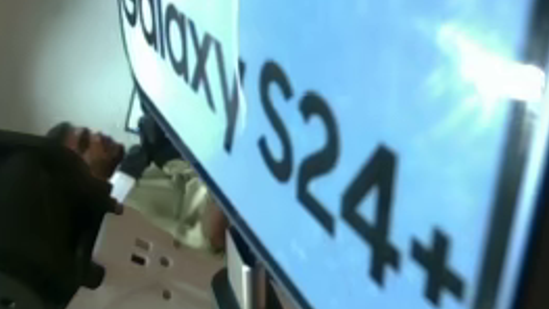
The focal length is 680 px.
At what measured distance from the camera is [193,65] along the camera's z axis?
64mm

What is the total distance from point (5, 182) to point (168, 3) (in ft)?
0.909

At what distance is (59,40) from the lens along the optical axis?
3710mm

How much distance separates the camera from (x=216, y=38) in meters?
0.057

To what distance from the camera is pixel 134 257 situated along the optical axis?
334 mm

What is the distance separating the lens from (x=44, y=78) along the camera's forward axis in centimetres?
378.4

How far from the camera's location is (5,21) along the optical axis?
12.135 feet

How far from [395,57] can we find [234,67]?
2.1 cm

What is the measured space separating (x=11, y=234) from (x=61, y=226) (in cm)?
2.7

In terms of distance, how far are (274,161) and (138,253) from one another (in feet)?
0.969

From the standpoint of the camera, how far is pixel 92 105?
3811 millimetres

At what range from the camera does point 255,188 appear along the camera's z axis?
0.054 m

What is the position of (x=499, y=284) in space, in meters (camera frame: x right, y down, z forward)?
(0.011, 0.006, 0.032)

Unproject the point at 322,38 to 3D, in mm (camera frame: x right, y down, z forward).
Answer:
(3, -7, 42)

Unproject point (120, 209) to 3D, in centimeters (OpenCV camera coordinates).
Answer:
(-8.0, 2.9, 34.9)

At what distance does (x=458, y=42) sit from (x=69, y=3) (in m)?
3.855

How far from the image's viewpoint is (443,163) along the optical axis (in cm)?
3.3
